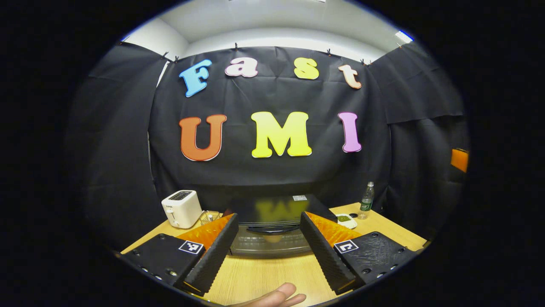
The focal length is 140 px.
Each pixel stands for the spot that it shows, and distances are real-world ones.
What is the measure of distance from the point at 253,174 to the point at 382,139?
892mm

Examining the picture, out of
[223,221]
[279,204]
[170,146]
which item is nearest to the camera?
[223,221]

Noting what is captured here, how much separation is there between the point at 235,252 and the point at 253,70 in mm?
1062

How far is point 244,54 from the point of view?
2.340 feet

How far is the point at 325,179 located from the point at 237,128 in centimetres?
57.7

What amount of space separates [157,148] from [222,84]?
610 millimetres

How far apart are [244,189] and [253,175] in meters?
0.101

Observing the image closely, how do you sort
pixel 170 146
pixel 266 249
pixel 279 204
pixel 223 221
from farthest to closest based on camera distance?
pixel 170 146 > pixel 279 204 > pixel 266 249 > pixel 223 221

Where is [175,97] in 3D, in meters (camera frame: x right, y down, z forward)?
(-0.632, -0.446, 0.658)

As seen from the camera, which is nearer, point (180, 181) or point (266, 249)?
point (266, 249)

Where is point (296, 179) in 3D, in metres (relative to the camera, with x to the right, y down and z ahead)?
(0.137, 0.142, 0.703)

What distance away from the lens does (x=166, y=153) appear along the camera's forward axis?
0.646 m

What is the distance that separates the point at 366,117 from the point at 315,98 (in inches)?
15.52

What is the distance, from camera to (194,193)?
56.7 centimetres

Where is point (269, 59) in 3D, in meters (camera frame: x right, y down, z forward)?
(-0.008, -0.785, 0.737)

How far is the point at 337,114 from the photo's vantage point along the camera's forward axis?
2.409 feet

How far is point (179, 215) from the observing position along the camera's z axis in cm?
41.5

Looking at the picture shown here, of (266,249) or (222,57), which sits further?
(222,57)

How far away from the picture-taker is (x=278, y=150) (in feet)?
2.319

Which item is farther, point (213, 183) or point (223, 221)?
point (213, 183)

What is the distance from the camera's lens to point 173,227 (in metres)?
0.421

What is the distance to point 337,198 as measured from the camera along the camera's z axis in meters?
0.726

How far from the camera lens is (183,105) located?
678mm
